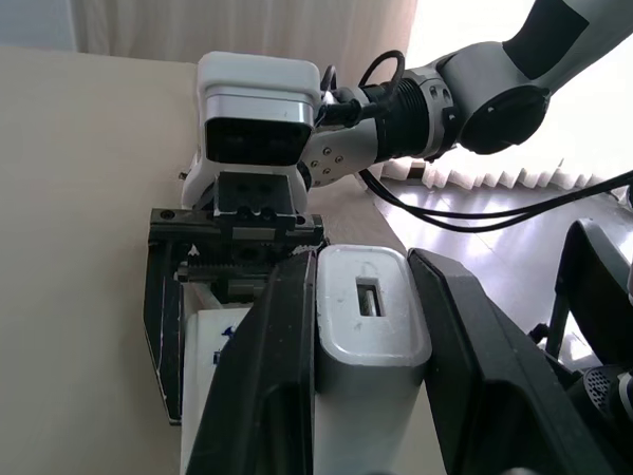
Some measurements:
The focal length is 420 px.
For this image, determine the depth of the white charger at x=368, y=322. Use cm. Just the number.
8.0
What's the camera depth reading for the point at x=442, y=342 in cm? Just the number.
7.3
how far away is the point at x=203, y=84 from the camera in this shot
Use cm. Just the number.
15.2
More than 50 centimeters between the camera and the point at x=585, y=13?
No
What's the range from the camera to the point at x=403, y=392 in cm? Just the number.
7.9
